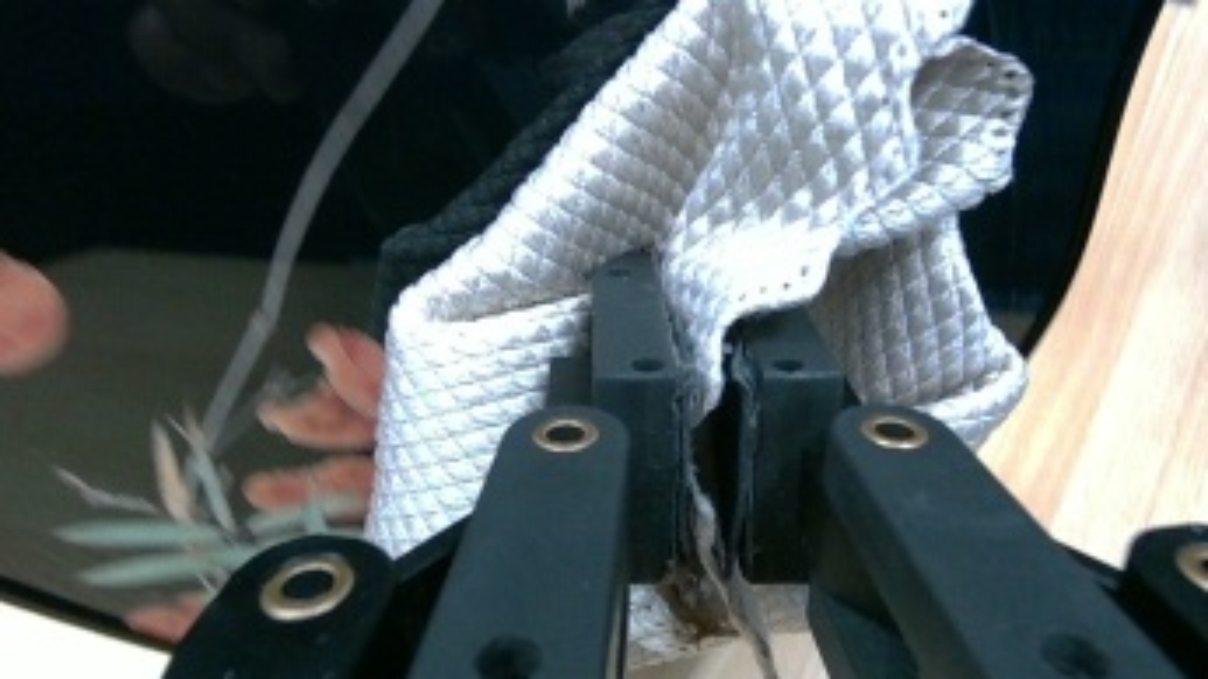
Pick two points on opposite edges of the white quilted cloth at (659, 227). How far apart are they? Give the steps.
Real size ≈ 7.4 cm
Edges: (436, 270), (1011, 161)
Size in the image = √((1011 − 436)² + (270 − 161)²) = 585 px
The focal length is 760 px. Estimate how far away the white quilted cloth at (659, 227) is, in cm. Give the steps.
Depth = focal length × real size / size in the image = 760 × 7.4 / 585 = 9.6 cm
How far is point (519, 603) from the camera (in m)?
0.054
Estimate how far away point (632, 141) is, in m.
0.095
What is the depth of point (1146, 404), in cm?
20.5
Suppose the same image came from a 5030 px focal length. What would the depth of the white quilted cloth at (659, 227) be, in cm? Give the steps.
Depth = focal length × real size / size in the image = 5030 × 7.4 / 585 = 63.6 cm
